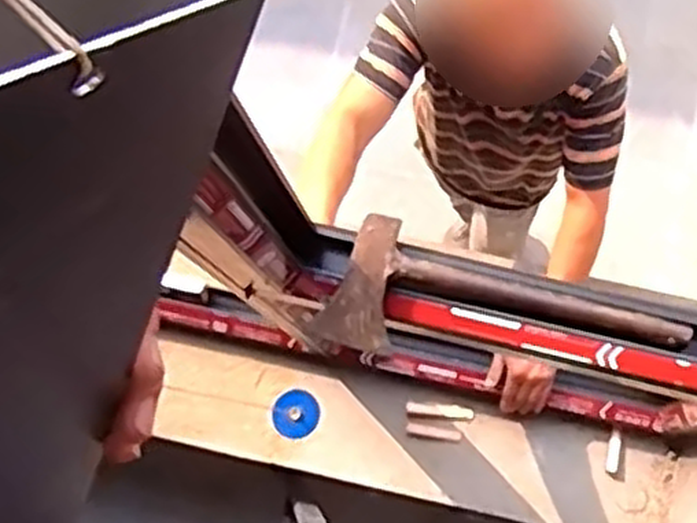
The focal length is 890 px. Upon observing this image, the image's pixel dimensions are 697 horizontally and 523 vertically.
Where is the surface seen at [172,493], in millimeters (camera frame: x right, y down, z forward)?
(-387, 514, 2061)

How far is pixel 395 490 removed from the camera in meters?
1.617

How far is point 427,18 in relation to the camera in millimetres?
1323

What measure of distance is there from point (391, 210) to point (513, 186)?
89.4 centimetres

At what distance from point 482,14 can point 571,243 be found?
1.459 feet

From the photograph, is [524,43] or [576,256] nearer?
[524,43]

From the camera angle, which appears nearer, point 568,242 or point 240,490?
point 568,242

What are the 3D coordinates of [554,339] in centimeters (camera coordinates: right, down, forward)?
(20.7, 7.9, 87.9)

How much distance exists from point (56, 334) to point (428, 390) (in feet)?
4.454

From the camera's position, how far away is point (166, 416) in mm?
1638

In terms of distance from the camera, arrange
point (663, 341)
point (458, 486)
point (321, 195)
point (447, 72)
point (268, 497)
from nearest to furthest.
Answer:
1. point (663, 341)
2. point (321, 195)
3. point (447, 72)
4. point (458, 486)
5. point (268, 497)

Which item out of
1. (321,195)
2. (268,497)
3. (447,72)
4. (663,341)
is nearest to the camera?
(663,341)

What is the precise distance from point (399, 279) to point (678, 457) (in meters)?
0.888

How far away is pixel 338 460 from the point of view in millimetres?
1644

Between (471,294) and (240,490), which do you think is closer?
(471,294)

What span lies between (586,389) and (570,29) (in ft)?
2.028

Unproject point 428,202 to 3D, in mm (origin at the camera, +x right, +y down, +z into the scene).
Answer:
(248, -181, 2708)

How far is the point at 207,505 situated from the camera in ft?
6.812

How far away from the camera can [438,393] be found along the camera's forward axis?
5.238 ft

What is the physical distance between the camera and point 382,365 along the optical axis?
159.0 cm

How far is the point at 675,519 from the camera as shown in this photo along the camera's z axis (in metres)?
1.480

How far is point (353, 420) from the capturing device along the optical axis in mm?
1631

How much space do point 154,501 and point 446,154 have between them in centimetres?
100.8
